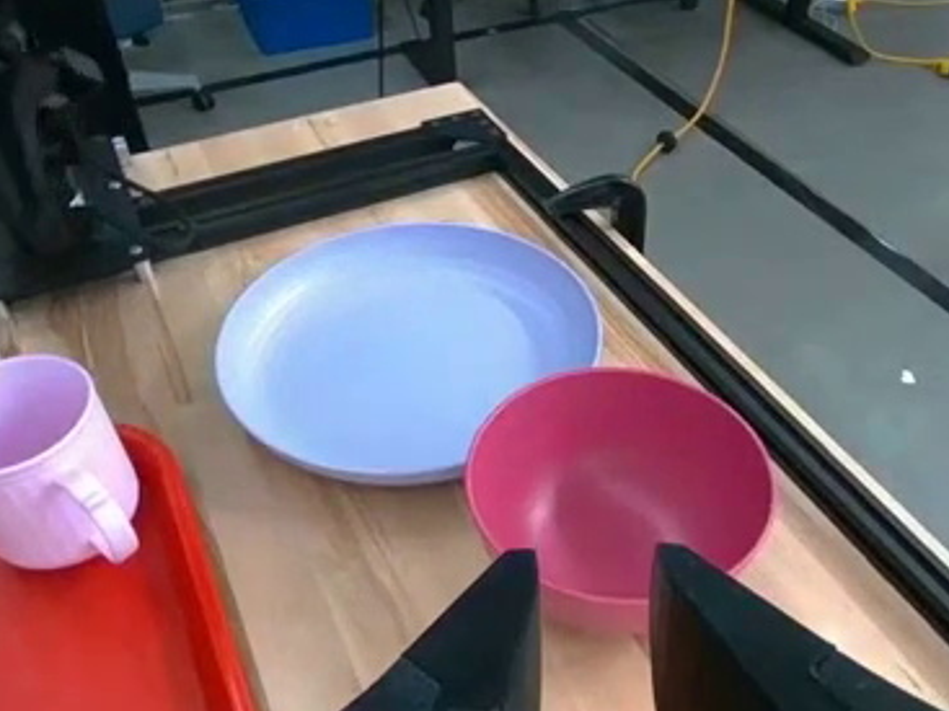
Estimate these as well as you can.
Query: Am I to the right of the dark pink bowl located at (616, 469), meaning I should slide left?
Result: No.
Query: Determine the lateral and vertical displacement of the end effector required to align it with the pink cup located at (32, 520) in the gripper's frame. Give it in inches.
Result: 9.8 inches to the left, then 5.1 inches down.
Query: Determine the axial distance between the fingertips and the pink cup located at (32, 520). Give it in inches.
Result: 10.9 inches.
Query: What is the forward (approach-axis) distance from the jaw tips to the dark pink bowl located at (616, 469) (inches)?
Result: 13.3 inches.
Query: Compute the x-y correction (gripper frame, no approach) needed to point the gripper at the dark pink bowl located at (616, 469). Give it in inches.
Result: 1.9 inches to the right, then 4.9 inches down.
